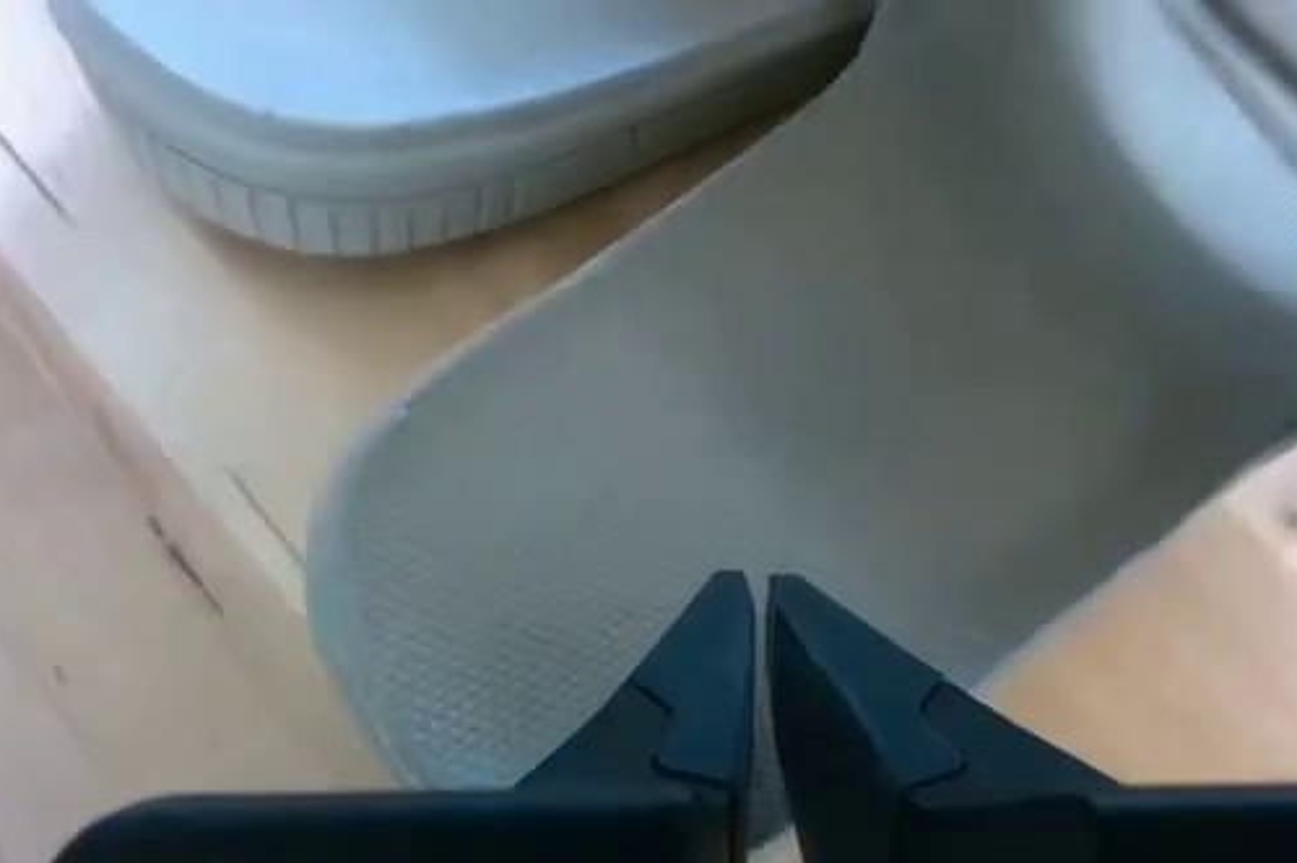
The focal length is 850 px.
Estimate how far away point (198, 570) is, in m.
0.12
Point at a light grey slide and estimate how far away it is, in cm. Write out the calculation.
Pixel: (1092, 250)
Opposite edges: (743, 155), (1062, 611)
Apparent span = √((1062 − 743)² + (611 − 155)²) = 557 px
Real span ≈ 8.7 cm
Distance = focal length × real span ÷ apparent span = 850 × 8.7 ÷ 557 = 13.3 cm
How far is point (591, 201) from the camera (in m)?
0.15
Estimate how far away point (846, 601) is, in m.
0.12
